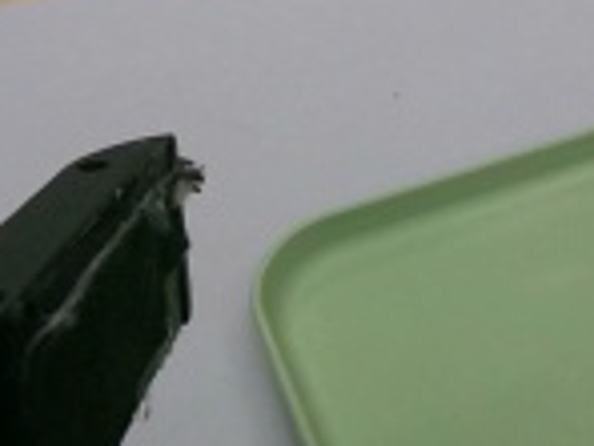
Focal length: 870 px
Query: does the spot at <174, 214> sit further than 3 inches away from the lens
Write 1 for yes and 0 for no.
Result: 1
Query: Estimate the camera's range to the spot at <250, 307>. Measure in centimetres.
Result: 27.7 centimetres from the camera.
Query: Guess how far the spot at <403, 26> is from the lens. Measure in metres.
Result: Somewhere near 0.392 metres.
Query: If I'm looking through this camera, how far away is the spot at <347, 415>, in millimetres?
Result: Close to 241 millimetres.
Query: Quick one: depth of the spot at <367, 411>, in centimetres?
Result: 24.1 centimetres from the camera.
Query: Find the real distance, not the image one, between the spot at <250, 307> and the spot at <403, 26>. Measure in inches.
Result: Roughly 6.9 inches in a straight line.
